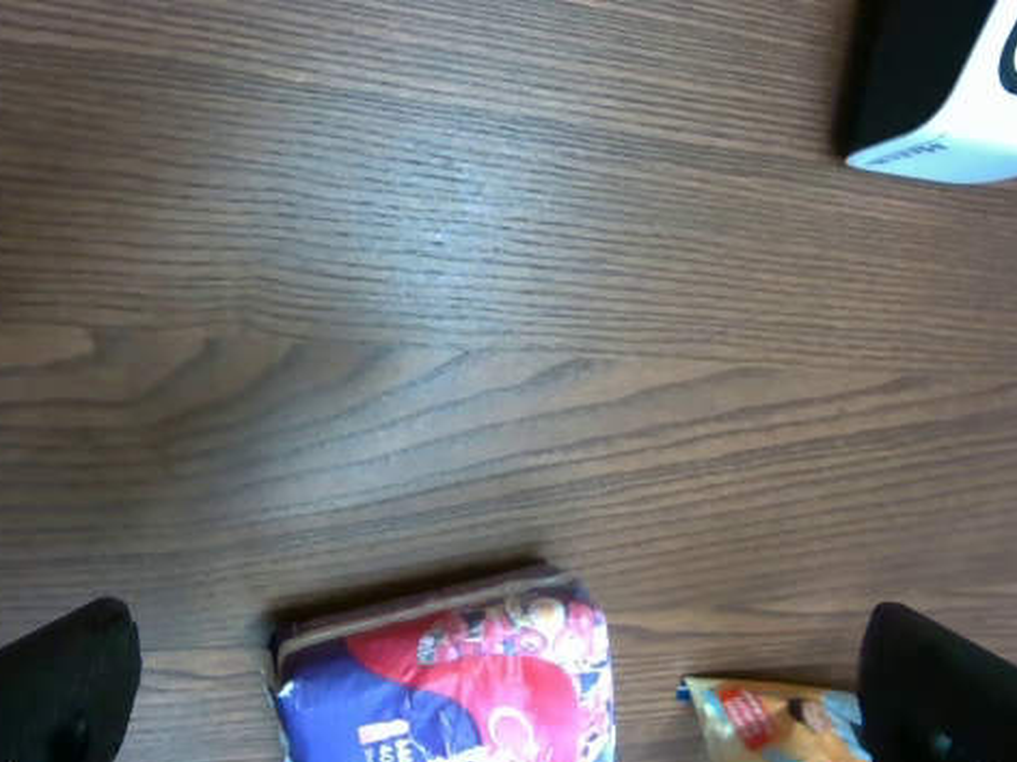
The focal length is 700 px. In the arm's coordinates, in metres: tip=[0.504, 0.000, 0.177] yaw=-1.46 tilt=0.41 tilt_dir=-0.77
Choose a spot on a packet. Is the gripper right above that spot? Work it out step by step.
Packet: at (439, 683)
Going straight down, the gripper lands at: (333, 386)
Error right in the picture ≈ 0.026 m
Error up in the picture ≈ -0.095 m
Picture right, in the arm's axes = (cos(yaw), sin(yaw)) = (cos(-1.46), sin(-1.46)) = (0.111, -0.994)
Picture up, in the arm's axes = (-sin(yaw), cos(yaw)) = (0.994, 0.111)
Move = error right * picture right + error up * picture up = 0.026 * (0.111, -0.994) + (-0.095) * (0.994, 0.111) = (-0.092, -0.036) m
Goal = tip + move = (0.504, 0.000) + (-0.092, -0.036) = (0.412, -0.036) m
Length of the move = sqrt((-0.092)^2 + (-0.036)^2) = 0.099 m
Lined up (within 0.02 m)? 0.099 >= 0.02, so no
